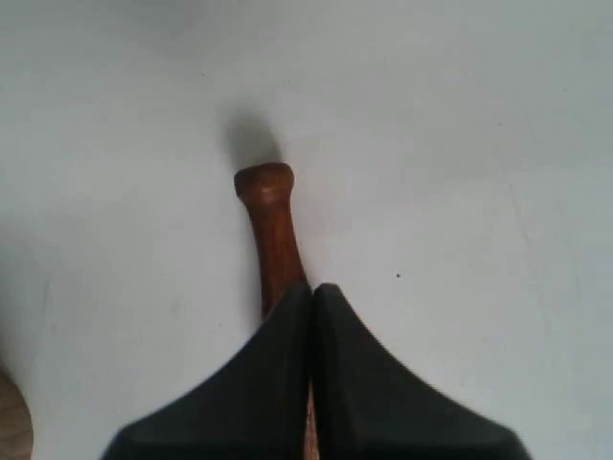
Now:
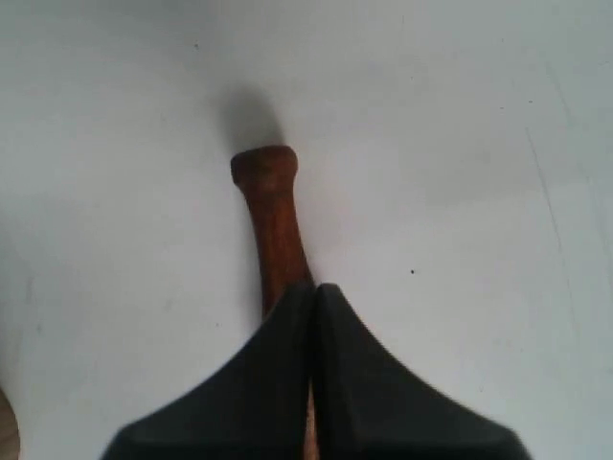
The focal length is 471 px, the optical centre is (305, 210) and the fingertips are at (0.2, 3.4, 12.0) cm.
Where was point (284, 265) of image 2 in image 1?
[281, 270]
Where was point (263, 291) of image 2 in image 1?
[263, 296]
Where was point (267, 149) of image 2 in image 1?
[267, 166]
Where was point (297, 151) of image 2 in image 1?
[293, 168]
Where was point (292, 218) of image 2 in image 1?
[289, 227]
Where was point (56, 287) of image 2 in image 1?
[69, 290]
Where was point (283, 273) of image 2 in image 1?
[281, 278]
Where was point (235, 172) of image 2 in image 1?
[237, 186]
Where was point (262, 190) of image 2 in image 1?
[263, 202]
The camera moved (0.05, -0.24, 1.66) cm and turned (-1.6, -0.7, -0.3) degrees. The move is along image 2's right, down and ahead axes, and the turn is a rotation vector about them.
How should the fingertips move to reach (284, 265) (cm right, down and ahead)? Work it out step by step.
Same point in image 1: (281, 270)
Lens distortion: small, but the point shifts too little to triangulate reliably
Depth: about 17.0 cm
Right of the camera = (x - centre x) * depth / focal length = (284 - 305) * 17.0 / 471 = -0.8 cm
Down from the camera = (y - centre y) * depth / focal length = (265 - 210) * 17.0 / 471 = 2.0 cm
From the fingertips = (right, down, depth) - fingertips = (-0.8, 2.0, 17.0) - (0.2, 3.4, 12.0) = (-1.0, -1.4, 5.0) cm
Between the fingers? no
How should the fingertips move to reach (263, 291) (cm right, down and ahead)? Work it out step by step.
Same point in image 1: (263, 296)
Lens distortion: small
With the camera's turn undone = (263, 296) rotated by (1.6, 0.7, 0.3) degrees = (269, 282)
Disparity in y = 282 - 291 = -9 px, too small to triangulate
Depth: about 17.6 cm
Right of the camera = (x - centre x) * depth / focal length = (263 - 305) * 17.6 / 471 = -1.6 cm
Down from the camera = (y - centre y) * depth / focal length = (291 - 210) * 17.6 / 471 = 3.0 cm
From the fingertips = (right, down, depth) - fingertips = (-1.6, 3.0, 17.6) - (0.2, 3.4, 12.0) = (-1.8, -0.4, 5.6) cm
Between the fingers? no
